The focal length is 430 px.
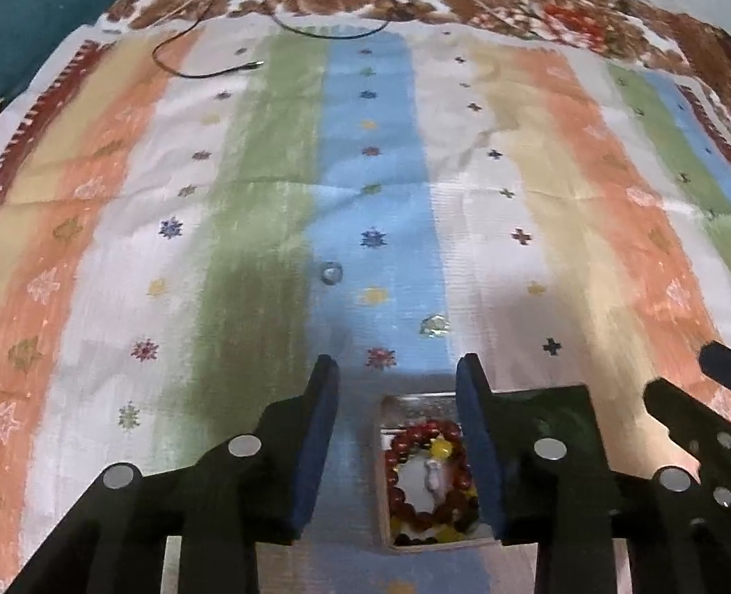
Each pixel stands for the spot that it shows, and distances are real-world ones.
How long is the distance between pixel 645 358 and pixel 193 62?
2.225 ft

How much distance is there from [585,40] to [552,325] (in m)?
0.688

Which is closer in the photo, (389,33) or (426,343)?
(426,343)

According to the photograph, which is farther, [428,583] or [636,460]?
[636,460]

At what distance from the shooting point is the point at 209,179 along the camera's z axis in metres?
0.408

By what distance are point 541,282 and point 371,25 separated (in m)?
0.535

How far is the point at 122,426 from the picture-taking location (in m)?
0.268

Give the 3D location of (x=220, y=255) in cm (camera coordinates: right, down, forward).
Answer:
(-12.7, -3.4, 35.7)

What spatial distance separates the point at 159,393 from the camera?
28.7 cm

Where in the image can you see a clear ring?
(434, 325)

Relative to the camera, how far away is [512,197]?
1.370ft

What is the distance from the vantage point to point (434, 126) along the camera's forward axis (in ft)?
1.567

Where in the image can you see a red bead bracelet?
(423, 473)

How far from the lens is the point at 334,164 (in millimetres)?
430

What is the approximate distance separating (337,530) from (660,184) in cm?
56.0

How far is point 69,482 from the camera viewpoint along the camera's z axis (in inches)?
9.34

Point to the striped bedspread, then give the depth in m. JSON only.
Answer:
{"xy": [528, 195], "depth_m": 0.420}

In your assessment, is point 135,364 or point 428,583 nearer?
point 428,583

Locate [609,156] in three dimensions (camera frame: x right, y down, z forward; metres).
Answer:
(0.325, -0.184, 0.482)

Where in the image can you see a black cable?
[250,66]

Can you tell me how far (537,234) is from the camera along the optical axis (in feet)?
1.288

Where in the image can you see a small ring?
(330, 273)
